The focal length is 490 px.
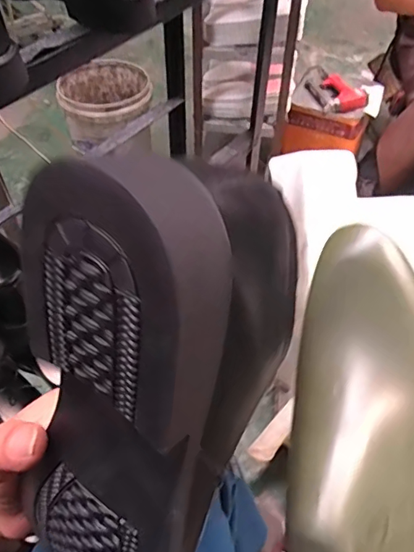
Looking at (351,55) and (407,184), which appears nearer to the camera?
(407,184)

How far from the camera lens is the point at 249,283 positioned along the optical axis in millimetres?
187

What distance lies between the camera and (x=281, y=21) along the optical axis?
1252 mm

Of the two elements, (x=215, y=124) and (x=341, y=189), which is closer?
(x=341, y=189)

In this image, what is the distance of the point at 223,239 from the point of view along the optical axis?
150 millimetres

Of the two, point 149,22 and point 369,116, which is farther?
point 369,116

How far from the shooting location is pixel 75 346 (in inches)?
6.85

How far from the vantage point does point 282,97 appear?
4.590ft

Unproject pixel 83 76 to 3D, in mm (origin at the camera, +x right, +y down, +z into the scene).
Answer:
(-437, -703, 1732)

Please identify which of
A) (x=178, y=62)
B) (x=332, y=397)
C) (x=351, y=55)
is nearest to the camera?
(x=332, y=397)

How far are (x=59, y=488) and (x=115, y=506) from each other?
0.04 metres

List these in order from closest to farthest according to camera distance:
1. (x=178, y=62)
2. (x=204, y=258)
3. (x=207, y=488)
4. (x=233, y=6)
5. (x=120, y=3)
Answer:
1. (x=204, y=258)
2. (x=207, y=488)
3. (x=120, y=3)
4. (x=178, y=62)
5. (x=233, y=6)

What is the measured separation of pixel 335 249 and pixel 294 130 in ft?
4.68

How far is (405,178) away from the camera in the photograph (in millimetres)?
1722

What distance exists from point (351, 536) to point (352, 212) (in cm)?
123.0

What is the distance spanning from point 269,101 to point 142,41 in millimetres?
1277

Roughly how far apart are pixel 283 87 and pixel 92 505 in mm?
1347

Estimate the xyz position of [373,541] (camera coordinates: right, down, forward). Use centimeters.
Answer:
(8.6, 13.7, 25.1)

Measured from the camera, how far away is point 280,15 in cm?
123.6

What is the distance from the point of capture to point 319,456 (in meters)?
0.27

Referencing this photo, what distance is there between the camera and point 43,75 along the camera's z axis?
0.47 m

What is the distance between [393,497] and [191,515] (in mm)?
127

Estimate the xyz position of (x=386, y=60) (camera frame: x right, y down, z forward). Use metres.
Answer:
(0.638, -0.766, 1.786)
